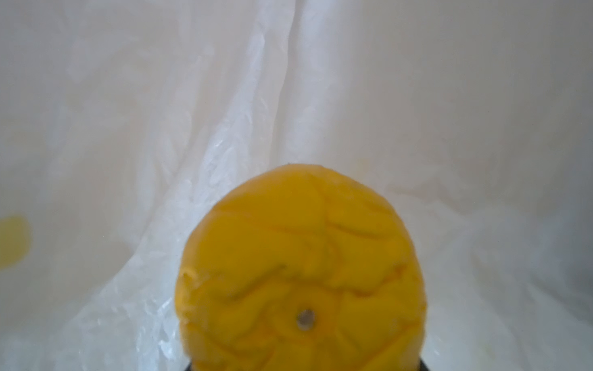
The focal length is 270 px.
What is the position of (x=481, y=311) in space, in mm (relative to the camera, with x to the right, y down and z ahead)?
(77, 49, 112)

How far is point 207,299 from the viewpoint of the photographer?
2.46 inches

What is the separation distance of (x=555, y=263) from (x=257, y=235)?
0.341ft

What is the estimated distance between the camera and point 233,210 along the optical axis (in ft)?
0.226

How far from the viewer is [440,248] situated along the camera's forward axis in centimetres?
12.0

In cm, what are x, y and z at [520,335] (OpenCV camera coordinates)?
(8.6, 5.4, 10.3)

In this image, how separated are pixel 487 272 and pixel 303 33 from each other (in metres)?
0.142

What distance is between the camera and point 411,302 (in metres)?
0.062

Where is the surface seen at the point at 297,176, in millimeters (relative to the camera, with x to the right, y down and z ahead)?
(1, -2, 70)

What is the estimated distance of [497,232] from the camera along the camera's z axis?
102 millimetres

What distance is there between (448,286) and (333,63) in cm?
11.6

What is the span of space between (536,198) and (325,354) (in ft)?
0.297

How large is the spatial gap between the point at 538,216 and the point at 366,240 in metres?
0.075

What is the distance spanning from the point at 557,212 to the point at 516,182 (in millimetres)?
14

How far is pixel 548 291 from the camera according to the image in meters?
0.094

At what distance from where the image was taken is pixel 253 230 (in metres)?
0.064

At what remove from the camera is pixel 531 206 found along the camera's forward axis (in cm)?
9.4

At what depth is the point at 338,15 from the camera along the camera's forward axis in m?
0.136
